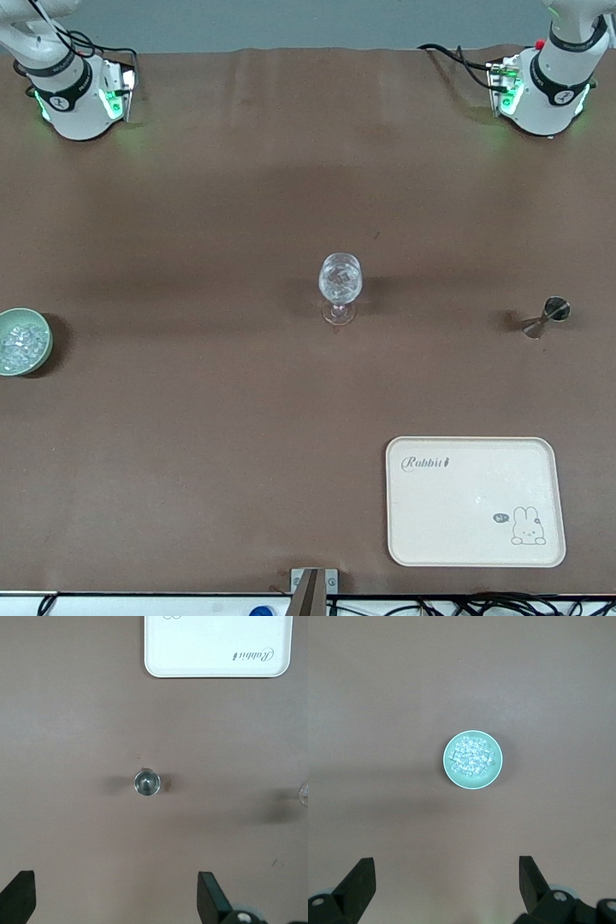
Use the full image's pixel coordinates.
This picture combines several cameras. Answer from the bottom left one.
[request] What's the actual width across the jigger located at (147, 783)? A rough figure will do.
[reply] 5 centimetres
